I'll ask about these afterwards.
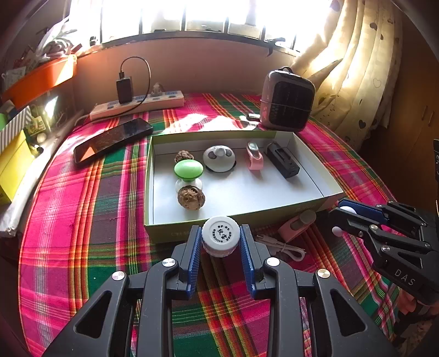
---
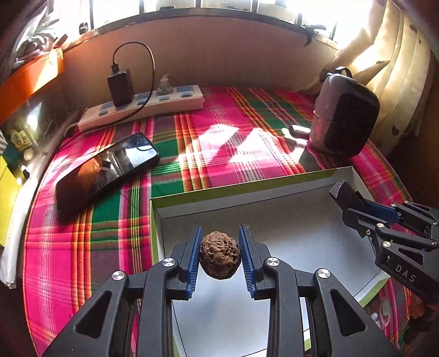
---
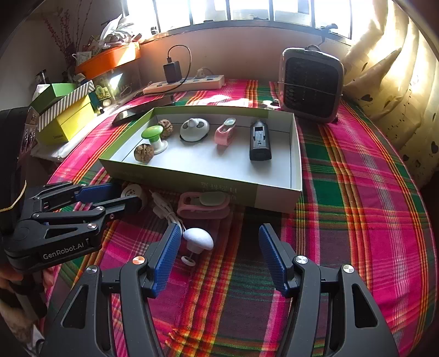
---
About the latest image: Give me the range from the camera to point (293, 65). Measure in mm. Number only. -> 209
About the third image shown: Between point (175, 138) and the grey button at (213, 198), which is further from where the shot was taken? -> point (175, 138)
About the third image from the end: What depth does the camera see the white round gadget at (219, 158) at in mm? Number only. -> 227
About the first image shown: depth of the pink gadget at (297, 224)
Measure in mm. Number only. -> 166
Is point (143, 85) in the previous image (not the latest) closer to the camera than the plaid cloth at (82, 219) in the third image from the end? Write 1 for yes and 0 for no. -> 0
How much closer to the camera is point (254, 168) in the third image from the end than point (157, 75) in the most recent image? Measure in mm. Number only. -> 322
